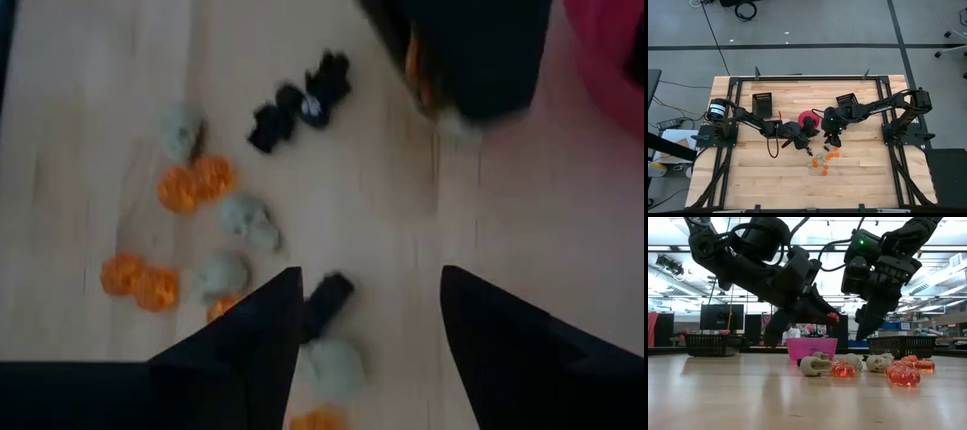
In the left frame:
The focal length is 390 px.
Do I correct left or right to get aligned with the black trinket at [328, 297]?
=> left
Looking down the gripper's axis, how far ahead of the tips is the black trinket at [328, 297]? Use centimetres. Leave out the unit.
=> 3.7
